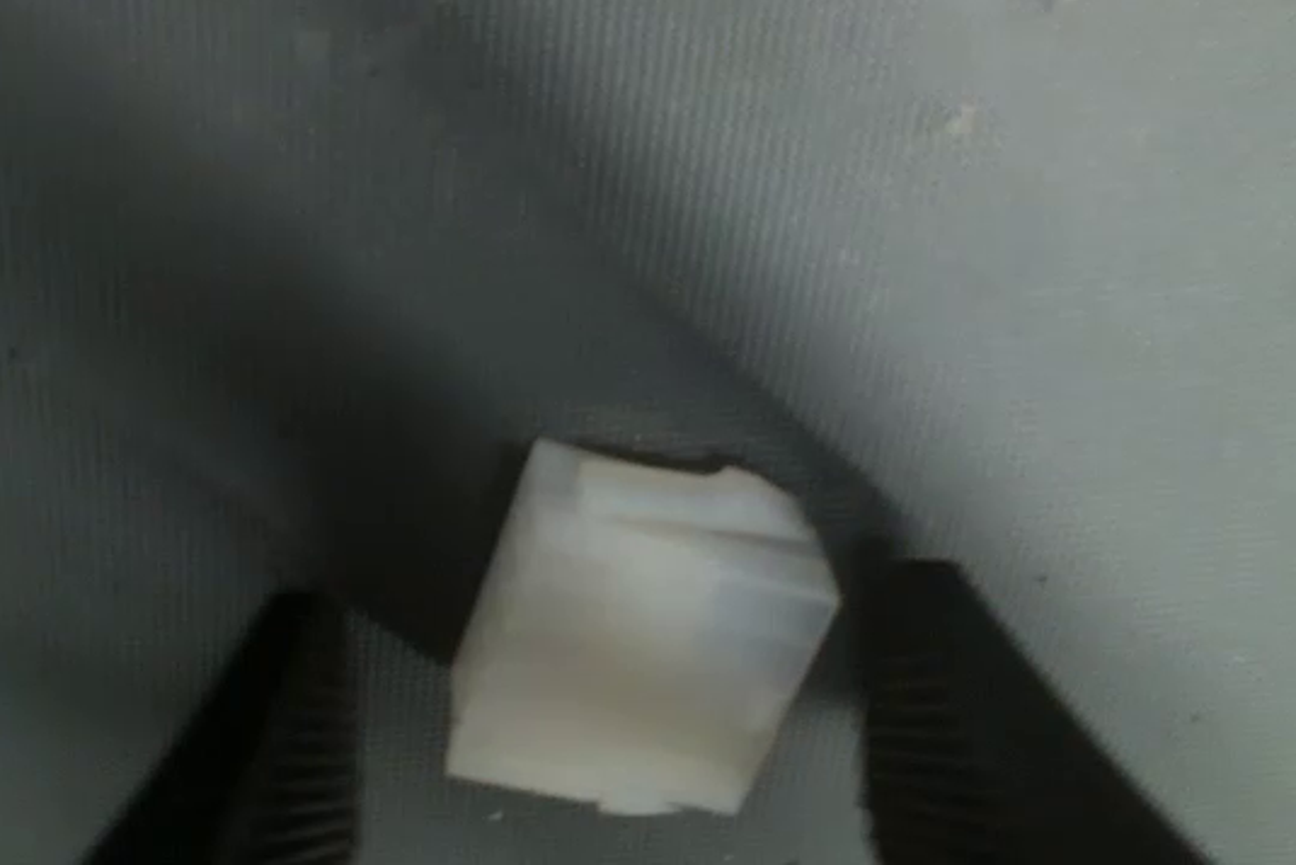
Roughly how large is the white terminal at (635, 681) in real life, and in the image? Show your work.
Real size ≈ 2.7 cm
Opposite edges: (605, 811), (684, 474)
Size in the image = √((684 - 605)² + (811 - 474)²) = 346 px
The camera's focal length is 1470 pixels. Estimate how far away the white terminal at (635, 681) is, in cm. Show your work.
Distance = focal length × real size / size in the image = 1470 × 2.7 / 346 = 11.5 cm
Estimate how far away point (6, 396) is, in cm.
10.9
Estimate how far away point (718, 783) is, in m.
0.114
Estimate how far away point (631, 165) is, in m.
0.105
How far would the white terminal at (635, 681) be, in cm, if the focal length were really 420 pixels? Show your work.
Distance = focal length × real size / size in the image = 420 × 2.7 / 346 = 3.3 cm
